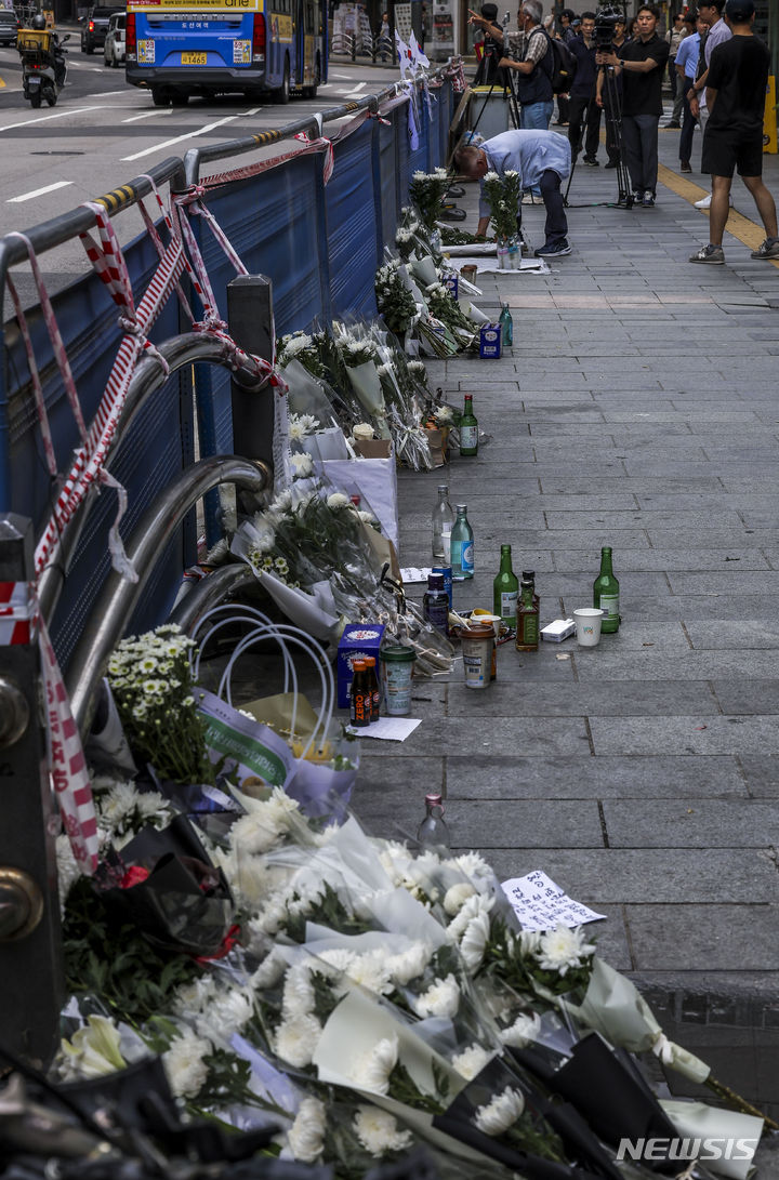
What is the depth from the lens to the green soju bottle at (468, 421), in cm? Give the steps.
Edge pixels: (469, 393), (468, 456)
True size across the view ≈ 35.7 cm
Apparent size = √((469 − 468)² + (456 − 393)²) = 63 px
Focal length ≈ 1500 px
Depth = focal length × true size / apparent size = 1500 × 35.7 / 63 = 850.0 cm
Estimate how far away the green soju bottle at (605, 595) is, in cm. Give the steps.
Edge pixels: (604, 547), (607, 634)
True size across the view ≈ 33.6 cm
Apparent size = √((607 − 604)² + (634 − 547)²) = 87 px
Depth = focal length × true size / apparent size = 1500 × 33.6 / 87 = 579.3 cm
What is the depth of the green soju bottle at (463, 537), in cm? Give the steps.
Edge pixels: (462, 504), (461, 580)
True size across the view ≈ 32.6 cm
Apparent size = √((462 − 461)² + (580 − 504)²) = 76 px
Depth = focal length × true size / apparent size = 1500 × 32.6 / 76 = 643.4 cm
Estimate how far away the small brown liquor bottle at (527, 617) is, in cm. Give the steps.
Edge pixels: (527, 572), (527, 651)
True size across the view ≈ 29.8 cm
Apparent size = 651 − 572 = 79 px
Depth = focal length × true size / apparent size = 1500 × 29.8 / 79 = 565.8 cm
